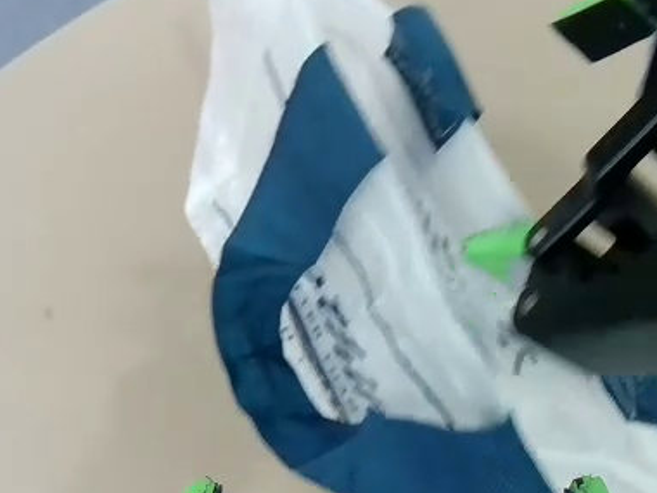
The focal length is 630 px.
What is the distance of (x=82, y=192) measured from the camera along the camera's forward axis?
44.7cm

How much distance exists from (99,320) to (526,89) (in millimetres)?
373

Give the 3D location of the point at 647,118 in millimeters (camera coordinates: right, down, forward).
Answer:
(73, -31, 132)

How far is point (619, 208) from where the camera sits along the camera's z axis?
140mm

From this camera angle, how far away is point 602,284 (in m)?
0.138

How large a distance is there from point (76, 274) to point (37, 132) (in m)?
0.115

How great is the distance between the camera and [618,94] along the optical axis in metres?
0.481

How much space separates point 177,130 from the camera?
0.454 metres

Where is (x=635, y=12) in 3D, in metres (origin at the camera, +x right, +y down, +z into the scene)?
(0.115, -0.093, 0.211)

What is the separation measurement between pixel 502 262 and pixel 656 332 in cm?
6.3

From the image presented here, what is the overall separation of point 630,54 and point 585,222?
421 mm

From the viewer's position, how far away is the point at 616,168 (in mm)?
138

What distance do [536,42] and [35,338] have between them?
456mm

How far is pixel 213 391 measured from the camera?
17.62 inches

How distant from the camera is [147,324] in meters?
0.446

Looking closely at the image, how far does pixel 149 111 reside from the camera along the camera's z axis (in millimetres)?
453

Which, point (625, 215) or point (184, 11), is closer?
point (625, 215)

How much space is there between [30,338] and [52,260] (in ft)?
0.201

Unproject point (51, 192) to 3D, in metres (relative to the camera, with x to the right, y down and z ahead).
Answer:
(-0.211, -0.043, 0.445)

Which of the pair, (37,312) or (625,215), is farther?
(37,312)
